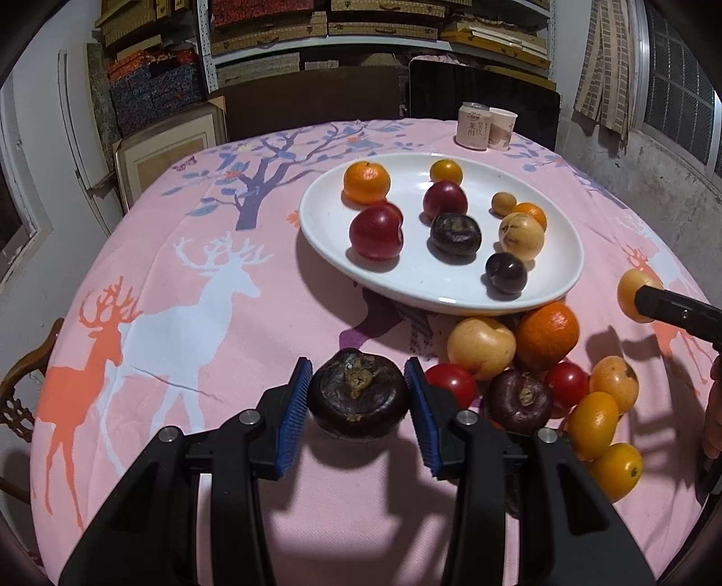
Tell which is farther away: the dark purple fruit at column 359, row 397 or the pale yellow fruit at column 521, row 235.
The pale yellow fruit.
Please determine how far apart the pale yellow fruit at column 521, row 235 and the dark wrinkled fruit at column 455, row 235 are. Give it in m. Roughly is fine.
0.05 m.
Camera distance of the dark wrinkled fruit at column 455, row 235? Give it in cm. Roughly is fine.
20 cm.
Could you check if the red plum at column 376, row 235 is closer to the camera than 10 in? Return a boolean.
True
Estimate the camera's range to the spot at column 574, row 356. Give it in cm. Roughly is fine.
15 cm.
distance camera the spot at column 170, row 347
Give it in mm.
162 mm.
